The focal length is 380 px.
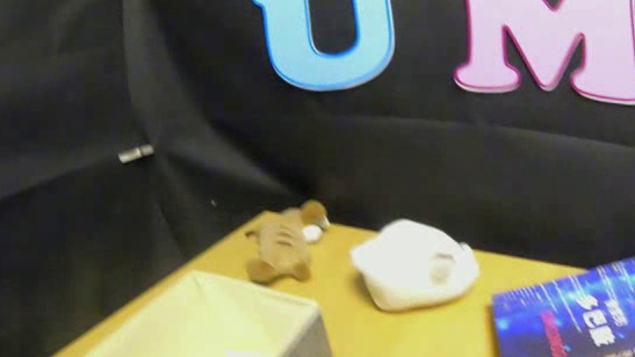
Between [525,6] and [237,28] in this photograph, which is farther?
[237,28]

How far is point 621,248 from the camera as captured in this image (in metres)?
0.565

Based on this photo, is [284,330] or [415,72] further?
[415,72]

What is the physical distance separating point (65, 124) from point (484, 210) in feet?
3.675

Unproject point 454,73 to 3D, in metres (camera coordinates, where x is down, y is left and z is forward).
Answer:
(-0.232, -0.245, 0.654)

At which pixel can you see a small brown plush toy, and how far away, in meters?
(284,246), 0.699 meters

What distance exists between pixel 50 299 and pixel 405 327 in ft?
3.058

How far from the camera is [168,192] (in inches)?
43.91

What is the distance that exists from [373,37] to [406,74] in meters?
0.112

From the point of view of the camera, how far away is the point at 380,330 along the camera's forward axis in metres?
0.512

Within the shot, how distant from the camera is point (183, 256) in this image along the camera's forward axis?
1136 millimetres

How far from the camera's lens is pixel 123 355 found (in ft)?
1.177

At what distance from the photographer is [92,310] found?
0.896 metres

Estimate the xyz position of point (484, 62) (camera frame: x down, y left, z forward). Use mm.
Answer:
(-255, -290, 617)

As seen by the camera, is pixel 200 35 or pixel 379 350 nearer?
pixel 379 350

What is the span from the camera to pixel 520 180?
651 millimetres

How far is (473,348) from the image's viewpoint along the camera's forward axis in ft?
1.437

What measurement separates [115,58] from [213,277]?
3.336 ft
